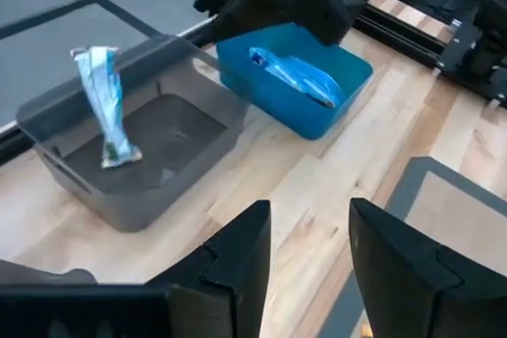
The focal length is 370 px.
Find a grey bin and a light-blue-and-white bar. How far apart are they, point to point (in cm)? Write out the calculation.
Grey bin: at (51, 132), depth ≈ 35.0 cm
Light-blue-and-white bar: at (103, 104), depth ≈ 35.4 cm
Gap across the image ≈ 5.6 cm
Depth gap = 35.4 − 35.0 = 0.4 cm
Total distance = √(gap across the image² + depth gap²) = √(5.6² + 0.4²) = 5.6 cm
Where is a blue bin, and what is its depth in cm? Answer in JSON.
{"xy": [318, 116], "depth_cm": 44.5}
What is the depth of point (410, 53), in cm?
65.5
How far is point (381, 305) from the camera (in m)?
0.082
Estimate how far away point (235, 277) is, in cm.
6.2
